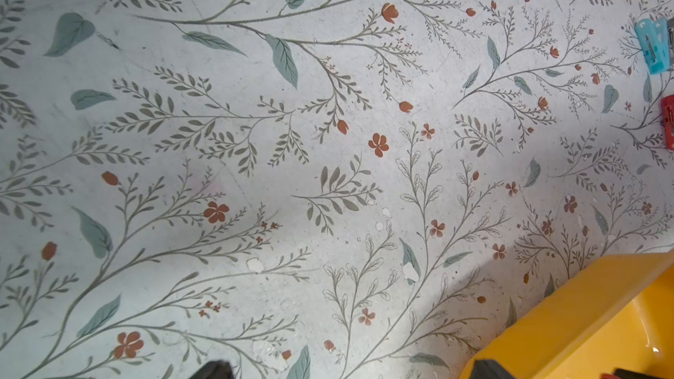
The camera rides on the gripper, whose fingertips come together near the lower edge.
the yellow tray at (x=648, y=314) horizontal offset from tool tip:
right 29.1 centimeters
fingertips to the yellow tray at (x=648, y=314) along approach axis:
15.0 centimeters
